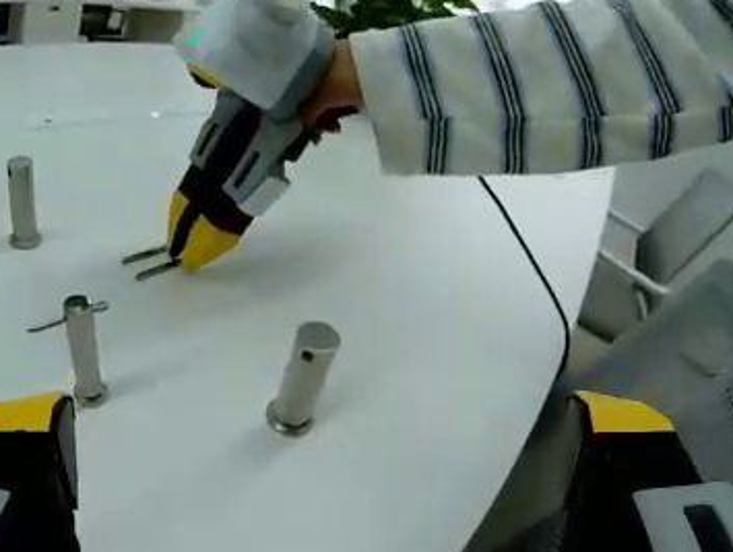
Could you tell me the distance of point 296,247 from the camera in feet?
1.210

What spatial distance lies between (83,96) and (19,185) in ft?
1.330

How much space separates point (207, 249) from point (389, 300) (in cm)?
14.7

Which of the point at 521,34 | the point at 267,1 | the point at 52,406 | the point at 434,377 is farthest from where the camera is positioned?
the point at 434,377

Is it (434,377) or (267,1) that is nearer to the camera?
(267,1)

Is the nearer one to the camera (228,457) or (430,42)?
(228,457)

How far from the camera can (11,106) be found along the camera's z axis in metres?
0.406

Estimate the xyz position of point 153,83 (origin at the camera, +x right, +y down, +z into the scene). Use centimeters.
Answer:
(-37.5, -33.5, 65.3)

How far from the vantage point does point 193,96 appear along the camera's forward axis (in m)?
0.650

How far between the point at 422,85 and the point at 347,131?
50.3 centimetres

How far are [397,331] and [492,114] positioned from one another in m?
0.164

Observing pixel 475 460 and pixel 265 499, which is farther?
pixel 475 460

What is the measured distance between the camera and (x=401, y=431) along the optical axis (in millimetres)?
243

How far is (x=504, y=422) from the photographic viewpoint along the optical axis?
0.892 ft

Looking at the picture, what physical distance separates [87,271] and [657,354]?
0.398 m

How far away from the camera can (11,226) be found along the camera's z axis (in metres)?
0.251

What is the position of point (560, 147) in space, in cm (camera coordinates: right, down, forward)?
(12.5, -7.6, 25.0)

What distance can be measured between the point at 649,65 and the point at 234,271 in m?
0.326

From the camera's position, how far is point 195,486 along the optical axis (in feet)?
0.568

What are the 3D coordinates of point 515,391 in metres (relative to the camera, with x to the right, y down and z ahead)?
(0.109, 0.086, 0.299)

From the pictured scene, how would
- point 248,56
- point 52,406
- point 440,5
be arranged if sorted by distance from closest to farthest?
point 52,406
point 248,56
point 440,5

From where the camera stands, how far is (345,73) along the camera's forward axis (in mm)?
240

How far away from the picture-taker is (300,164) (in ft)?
1.732
